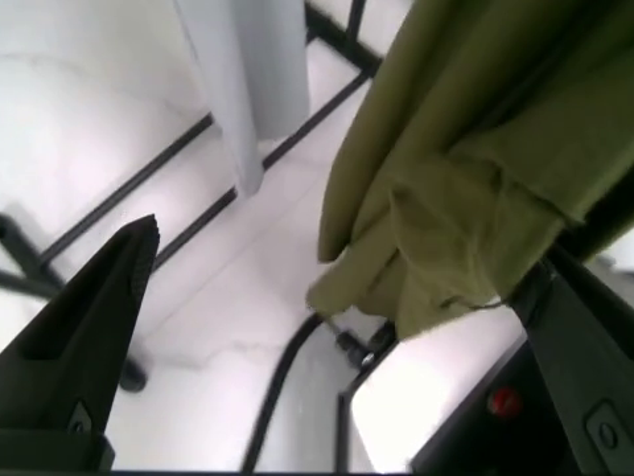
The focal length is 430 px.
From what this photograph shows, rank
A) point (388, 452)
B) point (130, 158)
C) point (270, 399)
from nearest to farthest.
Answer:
1. point (388, 452)
2. point (270, 399)
3. point (130, 158)

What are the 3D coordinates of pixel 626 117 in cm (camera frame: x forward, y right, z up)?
(11.0, 7.6, 3.0)

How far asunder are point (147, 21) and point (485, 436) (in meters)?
0.943

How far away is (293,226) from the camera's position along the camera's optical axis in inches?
30.28

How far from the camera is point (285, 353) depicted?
700mm

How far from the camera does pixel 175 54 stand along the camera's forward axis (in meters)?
0.852

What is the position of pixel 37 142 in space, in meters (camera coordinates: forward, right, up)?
(0.774, -0.530, 0.182)

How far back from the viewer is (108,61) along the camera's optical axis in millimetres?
837

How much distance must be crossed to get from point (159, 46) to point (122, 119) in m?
0.179

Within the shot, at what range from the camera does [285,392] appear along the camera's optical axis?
0.682m

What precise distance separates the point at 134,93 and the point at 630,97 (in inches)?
34.22

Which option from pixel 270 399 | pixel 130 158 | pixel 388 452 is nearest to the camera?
pixel 388 452

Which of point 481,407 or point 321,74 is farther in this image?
point 321,74

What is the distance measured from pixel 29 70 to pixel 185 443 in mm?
774

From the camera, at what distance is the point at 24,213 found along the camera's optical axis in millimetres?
731

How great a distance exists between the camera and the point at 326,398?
0.683 metres

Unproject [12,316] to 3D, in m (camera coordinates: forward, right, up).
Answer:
(0.679, -0.511, -0.132)

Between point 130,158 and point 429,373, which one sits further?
point 130,158

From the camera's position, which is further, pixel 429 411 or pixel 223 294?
pixel 223 294

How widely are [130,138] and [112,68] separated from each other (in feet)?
0.550

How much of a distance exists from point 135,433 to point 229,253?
321mm

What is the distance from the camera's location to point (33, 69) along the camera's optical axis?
32.27 inches

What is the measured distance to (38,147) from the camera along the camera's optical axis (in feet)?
2.530
